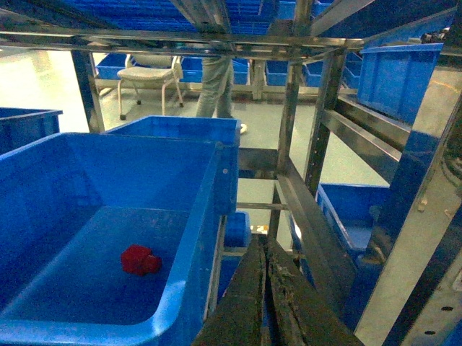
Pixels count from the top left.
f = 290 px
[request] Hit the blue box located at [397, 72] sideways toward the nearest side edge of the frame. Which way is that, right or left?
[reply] Right
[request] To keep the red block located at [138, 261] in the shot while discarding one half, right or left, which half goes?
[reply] Right
